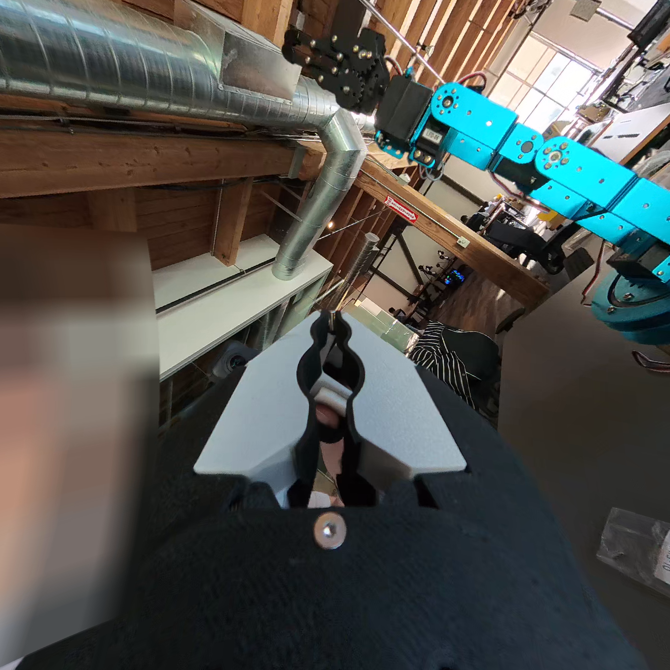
> quick q: the small metal pin near (x=331, y=320) farther from cam than the surface at (x=363, y=300)? Write 1 for yes and 0 for no.
0
> Tell me how far into the scene the surface at (x=385, y=449) sits, measured from the camera. Answer in feet.
0.2 feet.
> The surface at (x=593, y=88) or the surface at (x=80, y=149), farther from camera?
Farther: the surface at (x=593, y=88)
> Estimate the camera's range to the surface at (x=194, y=388). Answer in feet.
The surface at (x=194, y=388) sits about 14.1 feet away.
> Report the depth value at the surface at (x=297, y=68). Answer in feet.
The surface at (x=297, y=68) sits about 6.1 feet away.
> Checking: how far is the surface at (x=249, y=222) from my camera right now? Answer in feet.
That's 12.2 feet.
> Let me check the distance from the surface at (x=194, y=388) to the small metal pin near (x=331, y=320). Answer in feet.
Somewhere around 15.7 feet.
